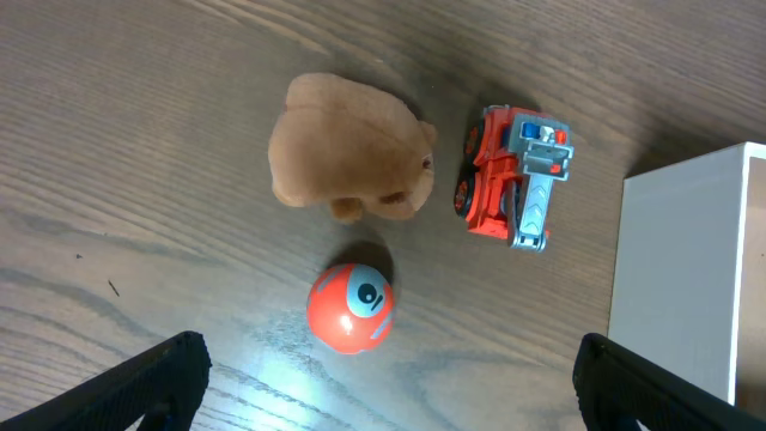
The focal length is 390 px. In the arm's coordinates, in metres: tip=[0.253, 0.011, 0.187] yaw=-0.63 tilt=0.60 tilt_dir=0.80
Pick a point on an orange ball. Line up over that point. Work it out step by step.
Orange ball: pixel (350, 307)
Going straight down, the gripper lands at: (361, 302)
Error right in the image ~ -0.007 m
Error up in the image ~ -0.003 m
Image right, in the arm's axes = (cos(yaw), sin(yaw)) = (cos(-0.63), sin(-0.63)) = (0.808, -0.589)
Image up, in the arm's axes = (-sin(yaw), cos(yaw)) = (0.589, 0.808)
Move = error right * image right + error up * image up = -0.007 * (0.808, -0.589) + (-0.003) * (0.589, 0.808) = (-0.007, 0.002) m
Target = tip + move = (0.253, 0.011) + (-0.007, 0.002) = (0.246, 0.013) m
Distance to move = sqrt((-0.007)**2 + 0.002**2) = 0.007 m
Lined up to begin with (within 0.02 m)? 0.007 < 0.02, so yes
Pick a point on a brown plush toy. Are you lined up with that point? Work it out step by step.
Brown plush toy: pixel (352, 143)
Going straight down, the gripper lands at: (361, 302)
Error right in the image ~ -0.008 m
Error up in the image ~ 0.089 m
Image right, in the arm's axes = (cos(yaw), sin(yaw)) = (cos(-0.63), sin(-0.63)) = (0.808, -0.589)
Image up, in the arm's axes = (-sin(yaw), cos(yaw)) = (0.589, 0.808)
Move = error right * image right + error up * image up = -0.008 * (0.808, -0.589) + 0.089 * (0.589, 0.808) = (0.046, 0.077) m
Target = tip + move = (0.253, 0.011) + (0.046, 0.077) = (0.299, 0.088) m
Distance to move = sqrt(0.046**2 + 0.077**2) = 0.090 m
Lined up (within 0.02 m)? 0.090 >= 0.02, so no
